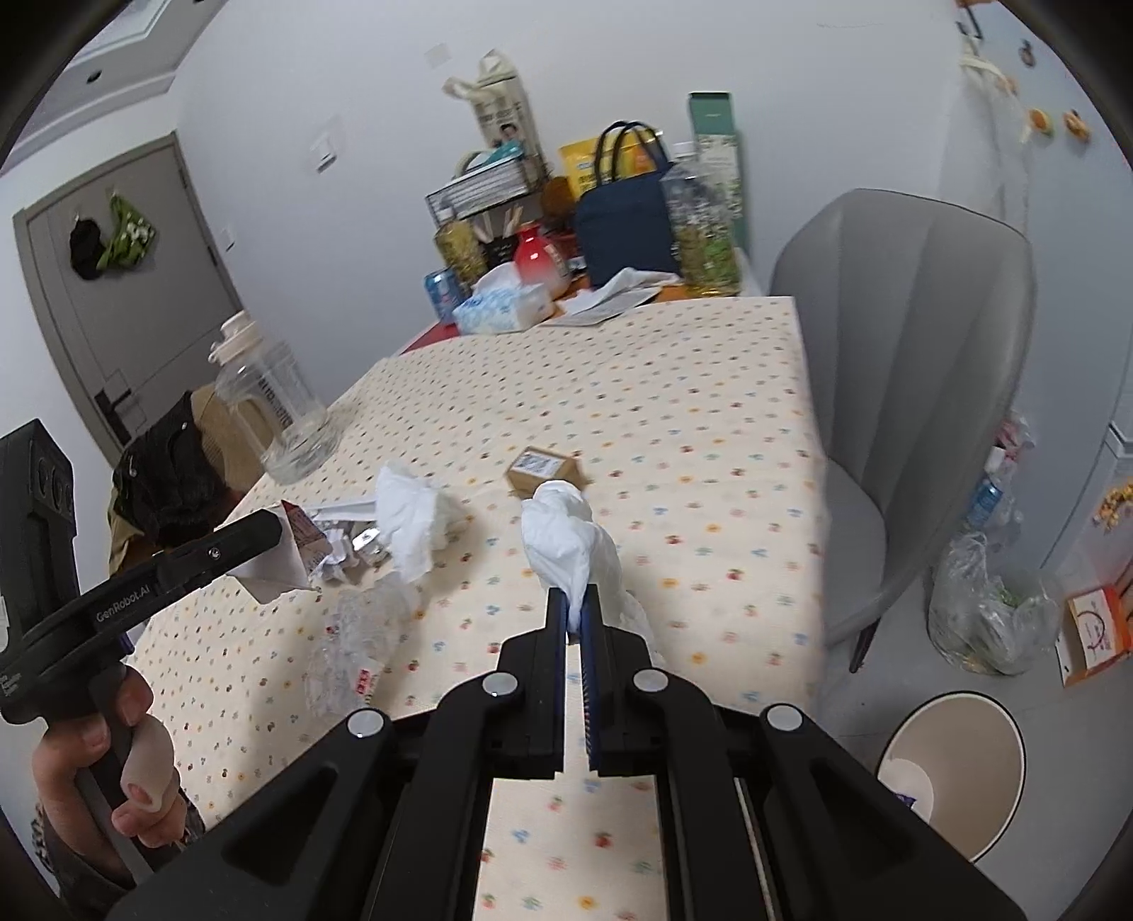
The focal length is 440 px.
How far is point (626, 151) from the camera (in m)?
0.613
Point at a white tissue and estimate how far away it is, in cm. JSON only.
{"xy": [415, 513], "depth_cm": 25.3}
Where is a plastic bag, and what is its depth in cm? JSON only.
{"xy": [352, 673], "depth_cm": 22.2}
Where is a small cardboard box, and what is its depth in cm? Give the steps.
Location: (537, 465)
Opposite edges: (505, 475), (576, 465)
Size in pixels = √((576 - 505)² + (475 - 465)²) = 72 px
Real size ≈ 5.2 cm
Distance = focal length × real size / size in pixels = 440 × 5.2 / 72 = 31.8 cm
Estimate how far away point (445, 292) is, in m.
0.749
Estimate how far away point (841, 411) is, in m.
0.605
